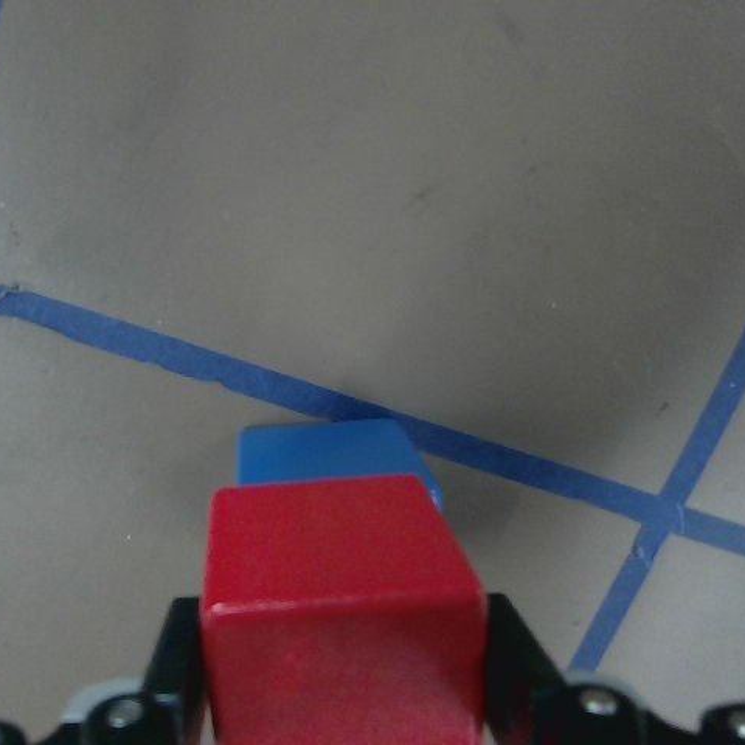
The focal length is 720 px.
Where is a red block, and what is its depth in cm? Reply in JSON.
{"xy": [345, 606], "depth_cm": 12.9}
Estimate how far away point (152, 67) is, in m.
0.189
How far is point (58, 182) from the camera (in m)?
0.195
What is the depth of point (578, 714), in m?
0.107
